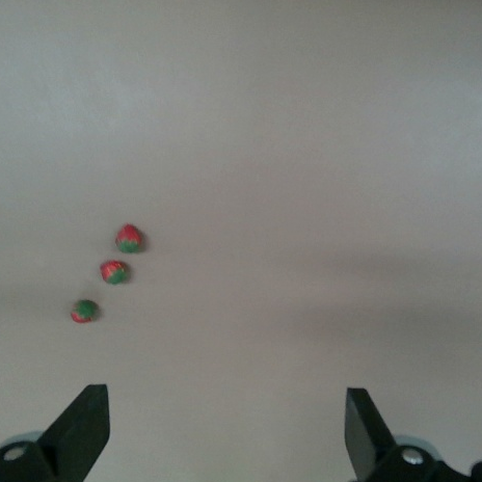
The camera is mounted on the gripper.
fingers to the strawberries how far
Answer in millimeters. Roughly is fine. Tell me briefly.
414 mm.

